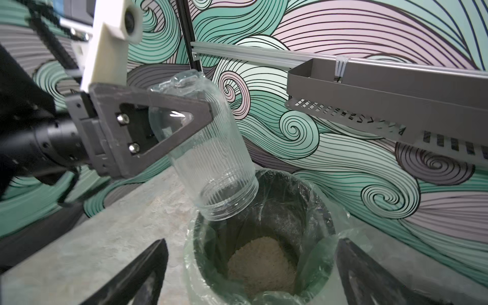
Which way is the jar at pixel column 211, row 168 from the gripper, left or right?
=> left
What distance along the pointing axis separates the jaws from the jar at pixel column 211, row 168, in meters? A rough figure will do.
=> 0.08 meters
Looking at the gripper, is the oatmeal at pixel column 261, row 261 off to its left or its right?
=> right
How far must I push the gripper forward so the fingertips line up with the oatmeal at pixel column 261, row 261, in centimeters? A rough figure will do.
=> 20 centimeters
